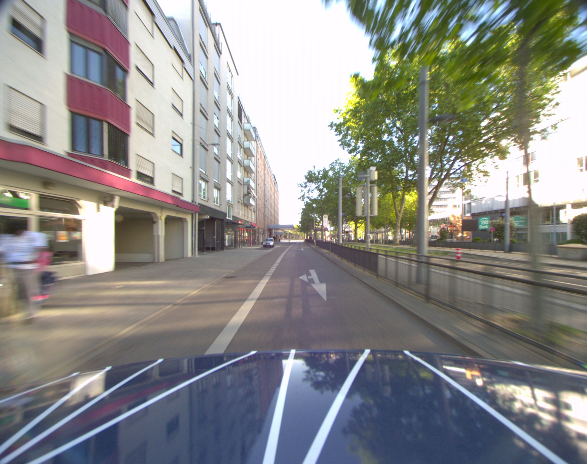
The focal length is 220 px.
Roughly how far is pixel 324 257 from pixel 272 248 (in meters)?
17.8

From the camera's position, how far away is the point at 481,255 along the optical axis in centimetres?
1515

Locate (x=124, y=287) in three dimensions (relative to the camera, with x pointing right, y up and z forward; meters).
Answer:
(-5.61, -1.83, 7.28)

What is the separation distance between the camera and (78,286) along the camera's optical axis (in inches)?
284

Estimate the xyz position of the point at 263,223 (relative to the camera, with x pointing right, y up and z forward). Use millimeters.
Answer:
(-7319, 2050, 54322)

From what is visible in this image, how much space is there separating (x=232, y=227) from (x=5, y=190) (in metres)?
21.9

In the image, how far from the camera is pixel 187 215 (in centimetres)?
1642

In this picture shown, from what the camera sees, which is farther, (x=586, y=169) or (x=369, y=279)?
(x=586, y=169)

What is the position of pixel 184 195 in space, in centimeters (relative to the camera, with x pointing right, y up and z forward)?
(-785, 261, 1602)

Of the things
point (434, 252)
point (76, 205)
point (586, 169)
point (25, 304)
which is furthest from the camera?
point (586, 169)

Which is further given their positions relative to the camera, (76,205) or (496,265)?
(496,265)

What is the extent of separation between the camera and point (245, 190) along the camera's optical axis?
1343 inches

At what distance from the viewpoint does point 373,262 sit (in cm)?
758

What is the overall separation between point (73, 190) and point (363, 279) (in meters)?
10.9

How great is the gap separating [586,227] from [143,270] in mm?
41833

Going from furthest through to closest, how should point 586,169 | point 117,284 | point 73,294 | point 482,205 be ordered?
point 482,205
point 586,169
point 117,284
point 73,294

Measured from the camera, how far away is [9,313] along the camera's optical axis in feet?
12.4

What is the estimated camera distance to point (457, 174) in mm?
27100

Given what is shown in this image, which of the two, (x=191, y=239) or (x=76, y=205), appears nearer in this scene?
(x=76, y=205)

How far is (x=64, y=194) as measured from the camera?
7.72 meters

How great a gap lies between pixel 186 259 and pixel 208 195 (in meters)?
7.16

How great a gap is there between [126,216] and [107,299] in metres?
10.4

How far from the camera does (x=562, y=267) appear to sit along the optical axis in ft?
34.3
